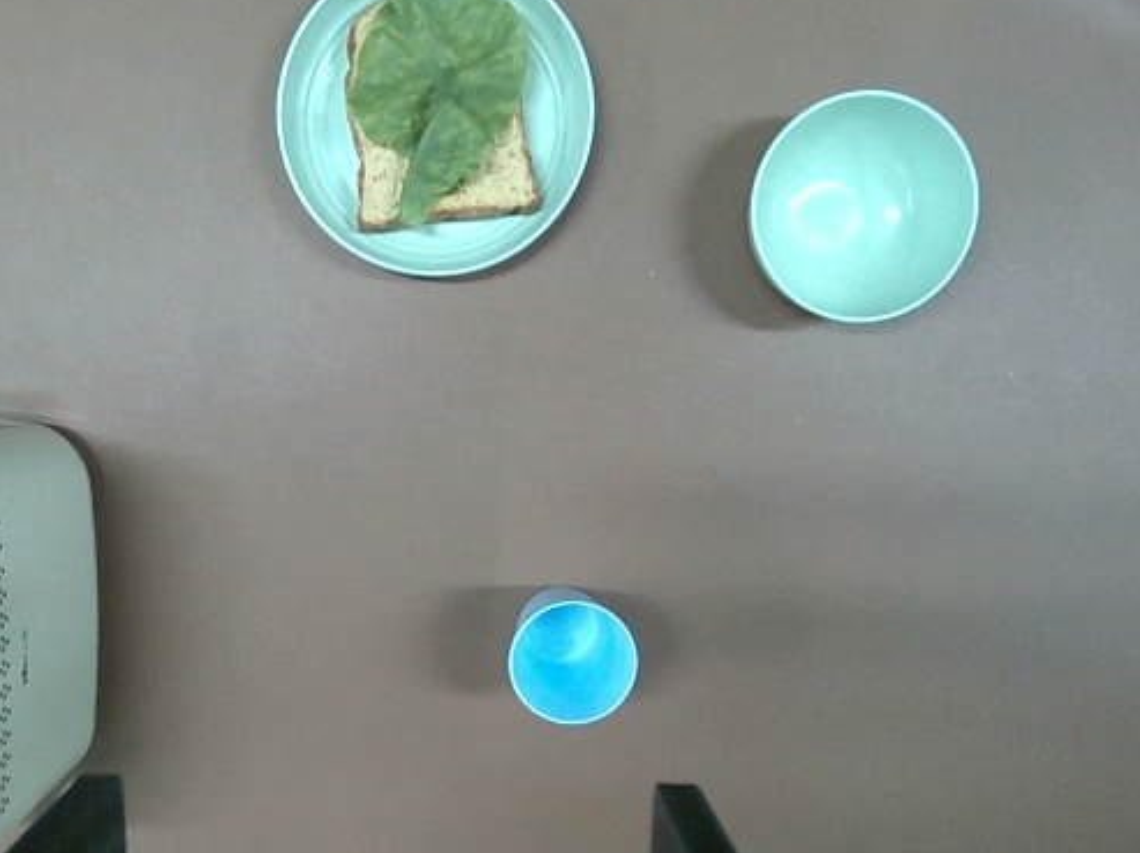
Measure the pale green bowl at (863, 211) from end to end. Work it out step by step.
True size ≈ 13.5 cm
Edge pixels: (863, 91), (863, 320)
Apparent size = 320 − 91 = 229 px
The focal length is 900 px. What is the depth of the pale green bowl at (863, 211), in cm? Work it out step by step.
Distance = focal length × true size / apparent size = 900 × 13.5 / 229 = 53.1 cm
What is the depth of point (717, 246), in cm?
58.9
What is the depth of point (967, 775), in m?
0.630
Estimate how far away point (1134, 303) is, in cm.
58.7
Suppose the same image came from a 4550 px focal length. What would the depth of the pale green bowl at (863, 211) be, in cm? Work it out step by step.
Distance = focal length × true size / apparent size = 4550 × 13.5 / 229 = 268.2 cm
